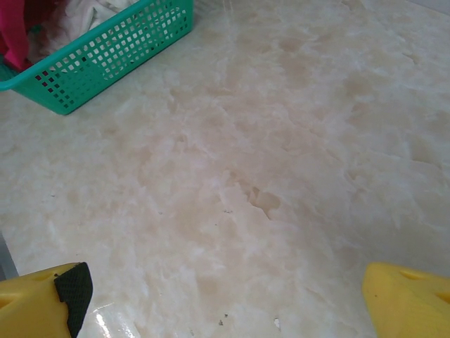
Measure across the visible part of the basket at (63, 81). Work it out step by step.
Physical size: about 29.4 cm
Edges: (21, 94), (192, 16)
Size in pixels = sqrt((192 - 21)^2 + (94 - 16)^2) = 188 px
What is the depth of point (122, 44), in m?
0.418
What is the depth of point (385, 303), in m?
0.082
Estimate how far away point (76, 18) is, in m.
0.438
